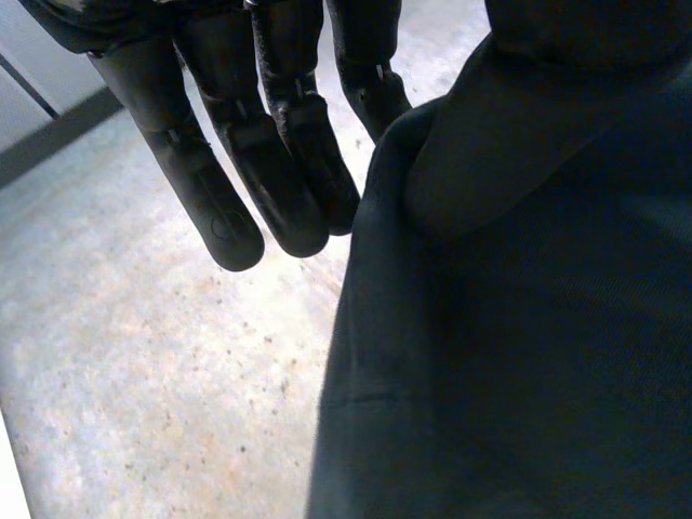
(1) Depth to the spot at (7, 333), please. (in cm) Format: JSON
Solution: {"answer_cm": 80.7}
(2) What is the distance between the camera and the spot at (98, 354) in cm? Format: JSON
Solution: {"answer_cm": 73.3}
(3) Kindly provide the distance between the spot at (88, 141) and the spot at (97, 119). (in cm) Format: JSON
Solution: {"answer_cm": 6.7}
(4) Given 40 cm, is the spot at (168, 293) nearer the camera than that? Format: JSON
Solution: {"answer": false}
